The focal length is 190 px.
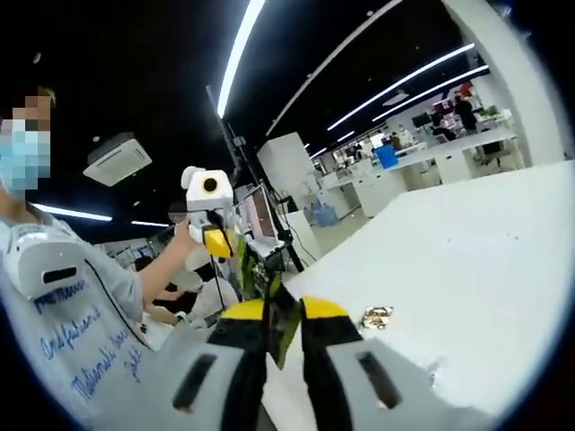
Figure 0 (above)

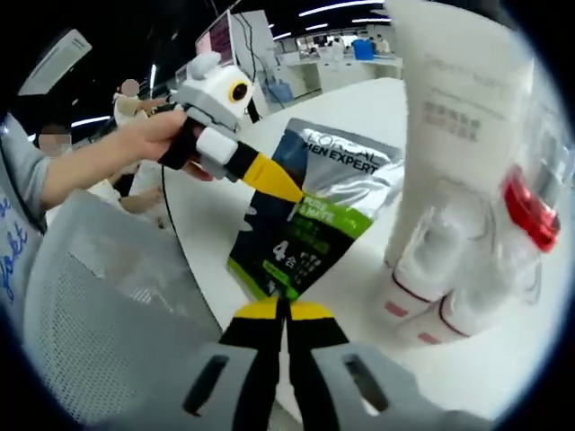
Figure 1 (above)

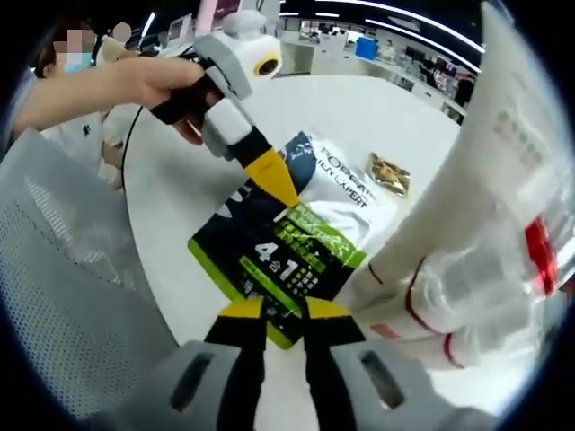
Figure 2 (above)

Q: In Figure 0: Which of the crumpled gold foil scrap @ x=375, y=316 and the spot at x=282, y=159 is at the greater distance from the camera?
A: The spot at x=282, y=159.
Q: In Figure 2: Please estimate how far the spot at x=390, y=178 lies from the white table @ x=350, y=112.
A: Approx. 0.20 meters.
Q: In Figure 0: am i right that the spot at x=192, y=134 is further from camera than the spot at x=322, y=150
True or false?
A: False.
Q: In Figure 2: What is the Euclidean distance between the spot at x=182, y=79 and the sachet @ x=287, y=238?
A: Approx. 0.16 meters.
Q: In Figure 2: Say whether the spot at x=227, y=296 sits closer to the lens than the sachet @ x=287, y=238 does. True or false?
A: True.
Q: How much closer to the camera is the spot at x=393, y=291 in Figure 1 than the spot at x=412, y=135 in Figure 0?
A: 3.86 meters.
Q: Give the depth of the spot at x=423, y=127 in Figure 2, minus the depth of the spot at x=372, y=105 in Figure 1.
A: -0.06 meters.
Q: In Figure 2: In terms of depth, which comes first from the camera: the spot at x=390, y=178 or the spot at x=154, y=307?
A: The spot at x=154, y=307.
